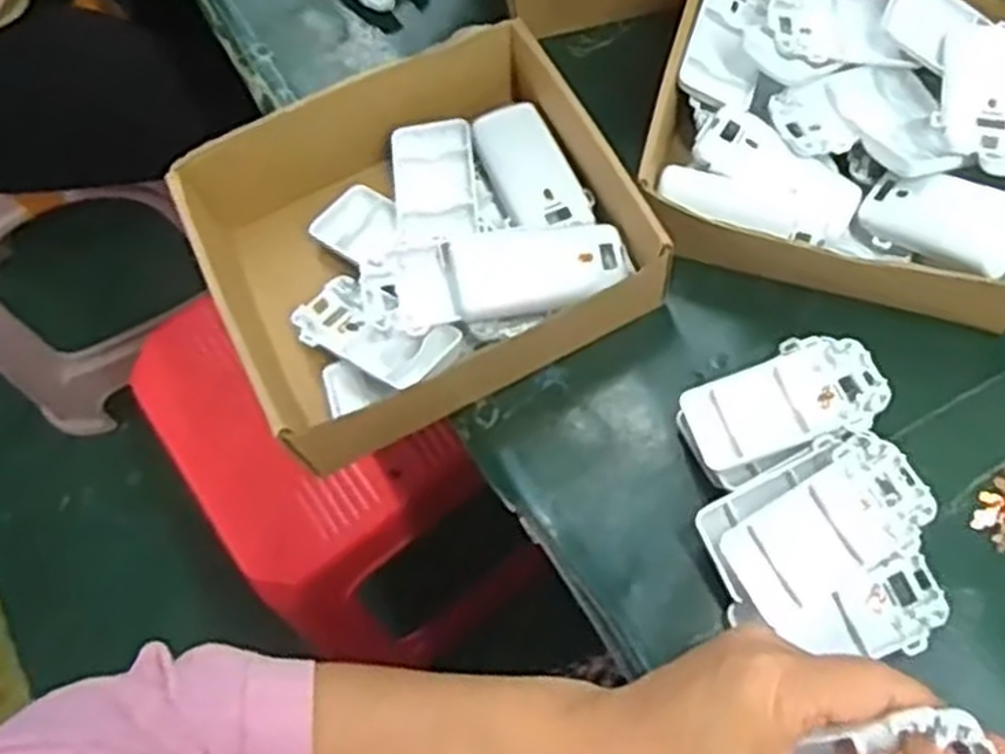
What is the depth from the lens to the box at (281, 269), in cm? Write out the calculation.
Edges: (225, 330), (610, 147)
Actual span parallel to the image plane ~ 23.1 cm
Apparent span = sqrt((610 - 225)**2 + (330 - 147)**2) = 426 px
Focal length ~ 940 px
Depth = focal length * actual span / apparent span = 940 * 23.1 / 426 = 51.0 cm
